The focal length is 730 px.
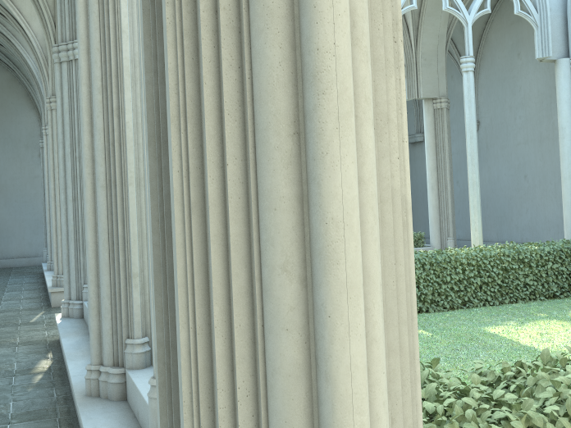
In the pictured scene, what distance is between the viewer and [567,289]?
1140cm

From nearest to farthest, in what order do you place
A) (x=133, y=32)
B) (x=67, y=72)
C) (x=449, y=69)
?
(x=133, y=32)
(x=67, y=72)
(x=449, y=69)

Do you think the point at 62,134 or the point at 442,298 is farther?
the point at 442,298

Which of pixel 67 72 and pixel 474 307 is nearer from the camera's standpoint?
pixel 67 72

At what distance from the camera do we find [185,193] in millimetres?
1908

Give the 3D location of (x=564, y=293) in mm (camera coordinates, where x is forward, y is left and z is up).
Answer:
(11333, -4332, -1229)

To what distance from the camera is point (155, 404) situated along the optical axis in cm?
404

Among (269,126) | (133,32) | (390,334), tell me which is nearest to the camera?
(269,126)

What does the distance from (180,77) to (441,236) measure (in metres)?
15.6

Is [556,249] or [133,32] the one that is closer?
[133,32]

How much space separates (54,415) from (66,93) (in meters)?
4.90

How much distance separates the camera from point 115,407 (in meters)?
5.22

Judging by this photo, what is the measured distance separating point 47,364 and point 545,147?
1535 cm

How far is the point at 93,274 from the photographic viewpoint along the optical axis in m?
5.56

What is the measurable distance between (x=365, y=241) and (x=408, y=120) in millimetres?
25056

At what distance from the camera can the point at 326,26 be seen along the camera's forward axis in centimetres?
174

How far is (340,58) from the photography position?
175 cm

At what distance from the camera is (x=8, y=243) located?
1017 inches

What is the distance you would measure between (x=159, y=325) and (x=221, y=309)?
0.50 metres

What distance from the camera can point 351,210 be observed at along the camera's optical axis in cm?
176

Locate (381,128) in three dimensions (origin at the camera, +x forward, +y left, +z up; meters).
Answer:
(2.00, -0.26, 0.24)

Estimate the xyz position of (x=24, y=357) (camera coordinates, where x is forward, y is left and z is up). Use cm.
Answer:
(907, 322, -177)

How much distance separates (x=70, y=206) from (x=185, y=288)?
835 cm
